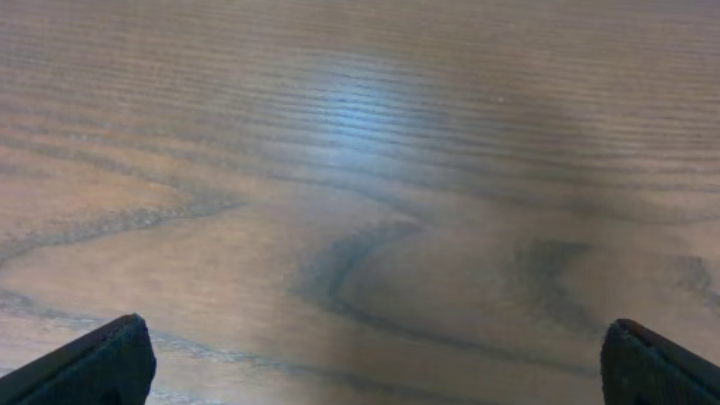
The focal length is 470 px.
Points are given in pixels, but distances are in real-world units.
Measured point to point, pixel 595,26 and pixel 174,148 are 245 mm apart.
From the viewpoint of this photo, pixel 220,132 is 224 mm away.
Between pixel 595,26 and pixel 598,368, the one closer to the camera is pixel 598,368.
